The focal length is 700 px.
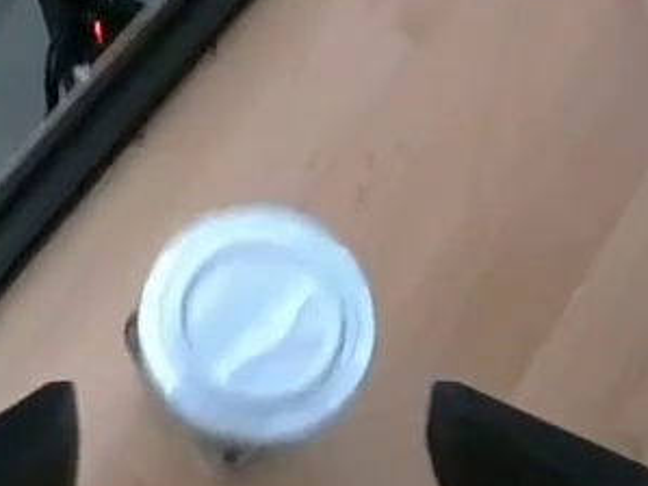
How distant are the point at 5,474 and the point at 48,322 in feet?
0.541

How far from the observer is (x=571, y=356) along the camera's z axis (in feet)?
0.836

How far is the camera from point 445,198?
0.266 m

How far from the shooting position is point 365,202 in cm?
26.0

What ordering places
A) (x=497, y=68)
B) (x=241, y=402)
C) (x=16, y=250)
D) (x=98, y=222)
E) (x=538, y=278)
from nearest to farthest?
(x=241, y=402) → (x=16, y=250) → (x=98, y=222) → (x=538, y=278) → (x=497, y=68)

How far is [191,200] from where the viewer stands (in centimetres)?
24.7

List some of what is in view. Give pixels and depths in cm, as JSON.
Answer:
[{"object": "white-lidded spice jar", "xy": [256, 324], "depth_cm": 12.9}]

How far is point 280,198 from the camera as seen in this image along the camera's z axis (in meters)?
0.254

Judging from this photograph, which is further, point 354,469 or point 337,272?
point 354,469

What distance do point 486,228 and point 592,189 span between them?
0.143 ft

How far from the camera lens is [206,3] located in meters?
0.261

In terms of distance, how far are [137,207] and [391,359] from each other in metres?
0.101

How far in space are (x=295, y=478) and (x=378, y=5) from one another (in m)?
0.182

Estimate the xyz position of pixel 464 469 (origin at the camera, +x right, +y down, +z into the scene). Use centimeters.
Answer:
(1.9, 3.1, 9.7)

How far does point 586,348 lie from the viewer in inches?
10.11

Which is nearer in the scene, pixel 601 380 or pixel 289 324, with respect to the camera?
pixel 289 324

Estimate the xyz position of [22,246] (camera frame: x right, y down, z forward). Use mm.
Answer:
(-99, 1, 219)

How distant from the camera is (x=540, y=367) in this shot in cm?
25.1
